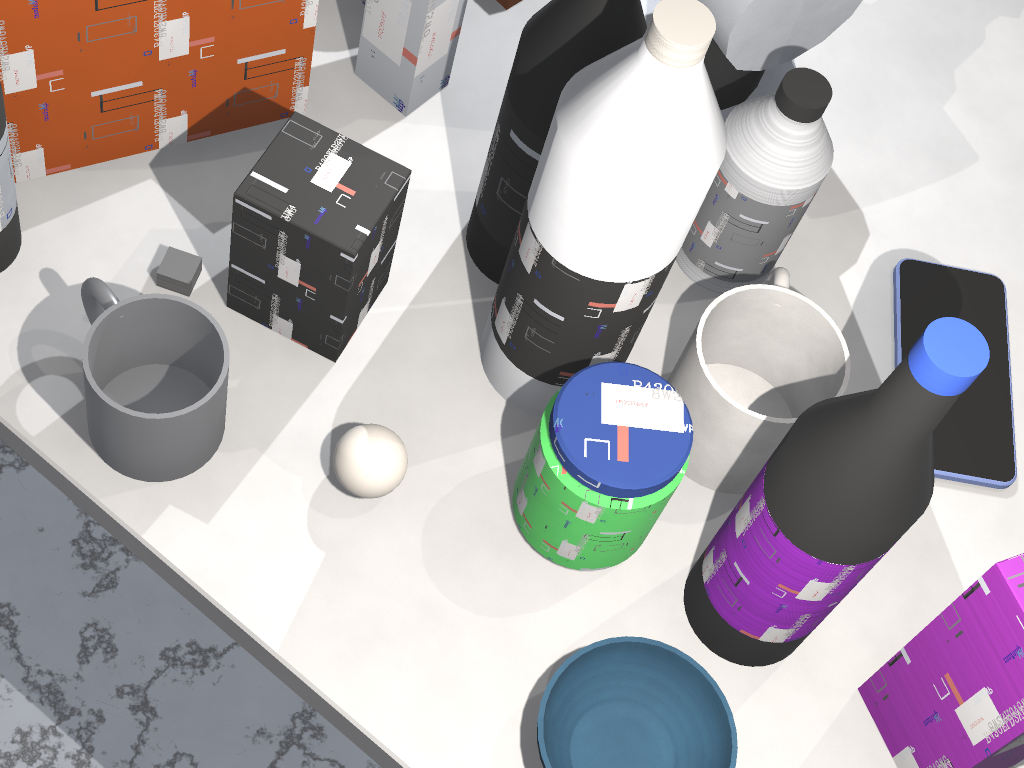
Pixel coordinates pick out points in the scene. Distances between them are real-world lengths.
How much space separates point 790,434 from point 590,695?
20.4cm

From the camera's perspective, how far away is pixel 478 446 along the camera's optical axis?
3.259 ft

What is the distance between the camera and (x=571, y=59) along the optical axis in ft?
2.88

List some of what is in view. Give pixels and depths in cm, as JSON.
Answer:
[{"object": "ball", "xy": [370, 461], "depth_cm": 93.0}, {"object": "bottle", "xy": [761, 184], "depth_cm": 98.0}]

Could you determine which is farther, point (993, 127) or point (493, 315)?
point (993, 127)

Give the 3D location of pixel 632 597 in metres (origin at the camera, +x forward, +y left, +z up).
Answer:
(0.963, -0.070, -0.124)

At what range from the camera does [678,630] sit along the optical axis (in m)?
0.96

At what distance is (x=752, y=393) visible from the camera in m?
1.04

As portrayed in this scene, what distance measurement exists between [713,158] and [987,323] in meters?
0.36

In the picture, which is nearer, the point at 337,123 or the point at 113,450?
the point at 113,450

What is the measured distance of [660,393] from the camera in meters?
0.90

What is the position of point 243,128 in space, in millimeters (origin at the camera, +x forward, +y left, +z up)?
(1074, 173, 165)

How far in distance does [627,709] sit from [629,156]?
1.036 feet

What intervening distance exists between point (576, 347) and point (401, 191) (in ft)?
0.43

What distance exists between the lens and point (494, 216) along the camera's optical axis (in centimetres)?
100.5

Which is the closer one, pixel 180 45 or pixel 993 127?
pixel 180 45

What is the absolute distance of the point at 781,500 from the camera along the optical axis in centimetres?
81.8

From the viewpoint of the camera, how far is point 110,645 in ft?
5.03
